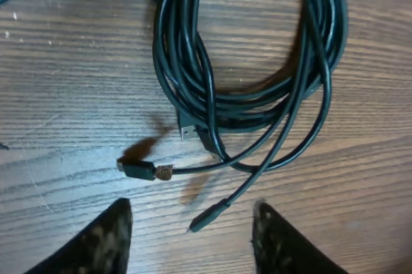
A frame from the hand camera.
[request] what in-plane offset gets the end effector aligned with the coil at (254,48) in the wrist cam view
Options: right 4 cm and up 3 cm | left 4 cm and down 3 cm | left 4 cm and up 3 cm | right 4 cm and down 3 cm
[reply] right 4 cm and up 3 cm
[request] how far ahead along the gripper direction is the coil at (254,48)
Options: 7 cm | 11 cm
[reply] 11 cm
